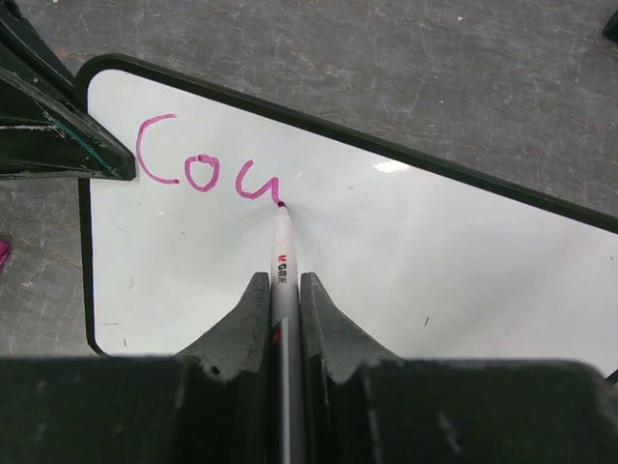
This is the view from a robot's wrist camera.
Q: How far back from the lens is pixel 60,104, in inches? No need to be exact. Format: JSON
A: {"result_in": 7}
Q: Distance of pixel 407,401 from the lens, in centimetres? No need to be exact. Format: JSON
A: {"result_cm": 3}
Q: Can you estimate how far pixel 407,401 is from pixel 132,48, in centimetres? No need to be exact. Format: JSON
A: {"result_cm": 41}
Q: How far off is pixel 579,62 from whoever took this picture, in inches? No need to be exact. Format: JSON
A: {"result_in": 17}
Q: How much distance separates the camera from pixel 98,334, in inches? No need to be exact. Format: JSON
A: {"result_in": 11}
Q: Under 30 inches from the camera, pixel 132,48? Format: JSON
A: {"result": true}
